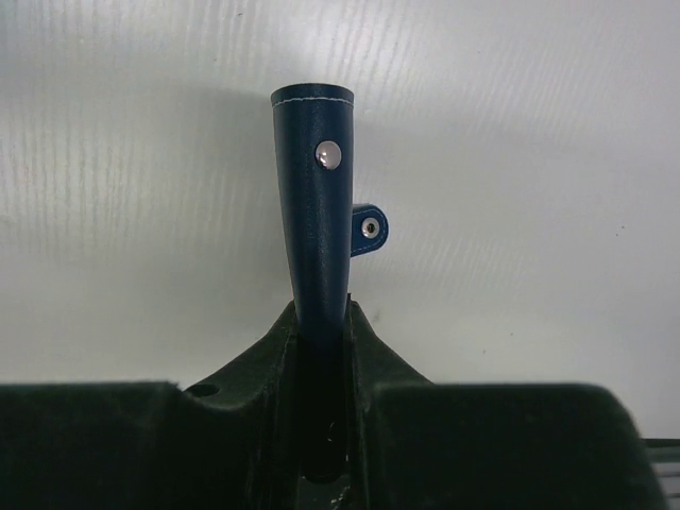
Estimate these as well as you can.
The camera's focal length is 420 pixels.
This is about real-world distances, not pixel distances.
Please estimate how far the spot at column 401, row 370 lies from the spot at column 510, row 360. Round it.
21 cm.

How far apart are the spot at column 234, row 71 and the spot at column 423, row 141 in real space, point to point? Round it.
9 cm.

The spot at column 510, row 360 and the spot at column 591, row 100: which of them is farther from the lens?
The spot at column 510, row 360.

